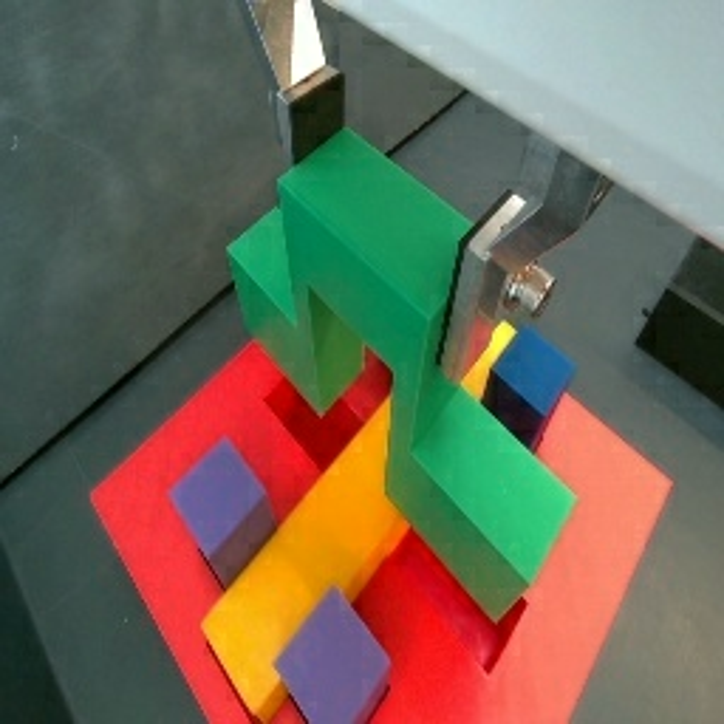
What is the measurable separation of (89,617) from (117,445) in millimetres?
90

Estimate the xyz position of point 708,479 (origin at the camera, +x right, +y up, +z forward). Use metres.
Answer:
(0.244, -0.059, 0.301)

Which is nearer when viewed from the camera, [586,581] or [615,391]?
[586,581]

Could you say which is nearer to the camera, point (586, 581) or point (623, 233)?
point (586, 581)

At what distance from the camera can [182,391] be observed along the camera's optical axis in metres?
0.341

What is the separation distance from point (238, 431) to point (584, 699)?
0.224 meters

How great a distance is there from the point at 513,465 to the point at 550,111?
0.118 meters

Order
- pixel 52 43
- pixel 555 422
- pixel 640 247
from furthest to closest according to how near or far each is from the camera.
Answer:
pixel 640 247, pixel 52 43, pixel 555 422

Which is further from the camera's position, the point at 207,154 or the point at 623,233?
the point at 623,233

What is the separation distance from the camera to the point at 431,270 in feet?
0.415

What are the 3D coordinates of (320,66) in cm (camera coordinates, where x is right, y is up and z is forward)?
(-1.1, 7.6, 14.9)

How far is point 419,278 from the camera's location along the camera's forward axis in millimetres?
125

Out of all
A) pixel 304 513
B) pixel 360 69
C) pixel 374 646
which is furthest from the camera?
pixel 360 69

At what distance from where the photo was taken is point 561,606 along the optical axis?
21.4cm

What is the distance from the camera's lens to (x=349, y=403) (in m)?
0.269

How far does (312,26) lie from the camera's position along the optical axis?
0.475 feet

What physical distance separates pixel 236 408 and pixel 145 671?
0.404 ft

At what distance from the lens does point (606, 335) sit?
0.360 meters

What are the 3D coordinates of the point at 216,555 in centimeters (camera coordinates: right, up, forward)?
(-5.5, -5.7, 17.7)

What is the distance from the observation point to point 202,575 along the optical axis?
0.222 metres

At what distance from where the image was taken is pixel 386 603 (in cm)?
21.6

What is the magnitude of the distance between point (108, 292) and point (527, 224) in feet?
1.061

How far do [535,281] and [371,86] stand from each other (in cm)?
39.5
